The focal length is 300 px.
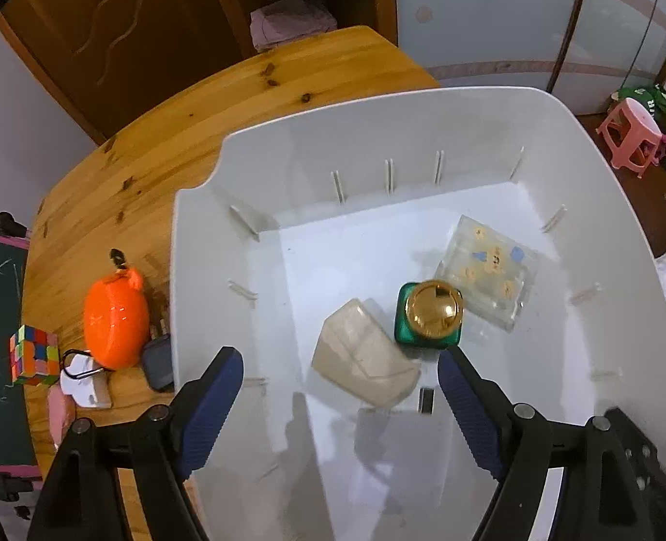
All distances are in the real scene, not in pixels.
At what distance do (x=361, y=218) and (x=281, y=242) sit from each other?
0.198 ft

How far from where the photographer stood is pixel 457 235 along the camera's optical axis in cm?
16.8

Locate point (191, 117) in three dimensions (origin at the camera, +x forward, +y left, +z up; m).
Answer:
(0.306, 0.176, 0.191)

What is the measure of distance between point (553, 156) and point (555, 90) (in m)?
1.246

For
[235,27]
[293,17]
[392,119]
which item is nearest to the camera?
[392,119]

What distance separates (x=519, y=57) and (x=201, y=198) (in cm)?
111.8

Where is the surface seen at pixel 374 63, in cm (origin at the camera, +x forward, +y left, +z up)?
(28.9, -4.8, 24.5)

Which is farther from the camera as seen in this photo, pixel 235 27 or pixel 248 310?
pixel 235 27

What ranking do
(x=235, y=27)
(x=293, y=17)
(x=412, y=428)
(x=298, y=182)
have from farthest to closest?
1. (x=235, y=27)
2. (x=293, y=17)
3. (x=298, y=182)
4. (x=412, y=428)

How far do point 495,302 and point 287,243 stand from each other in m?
0.146

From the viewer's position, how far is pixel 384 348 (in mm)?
156

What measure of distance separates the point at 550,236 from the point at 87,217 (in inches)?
19.53

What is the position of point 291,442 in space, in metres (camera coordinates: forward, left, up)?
(0.166, 0.027, -0.110)

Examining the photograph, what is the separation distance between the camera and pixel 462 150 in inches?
7.17

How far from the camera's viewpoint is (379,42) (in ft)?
1.011

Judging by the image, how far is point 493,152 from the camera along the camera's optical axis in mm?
184

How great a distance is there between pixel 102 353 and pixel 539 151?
0.355 meters

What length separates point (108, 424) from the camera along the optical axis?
0.189m

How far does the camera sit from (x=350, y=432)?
164 mm

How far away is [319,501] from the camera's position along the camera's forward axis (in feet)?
0.489

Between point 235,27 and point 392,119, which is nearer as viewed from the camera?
point 392,119

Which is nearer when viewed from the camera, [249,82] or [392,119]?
[392,119]

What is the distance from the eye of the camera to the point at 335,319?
0.546 ft
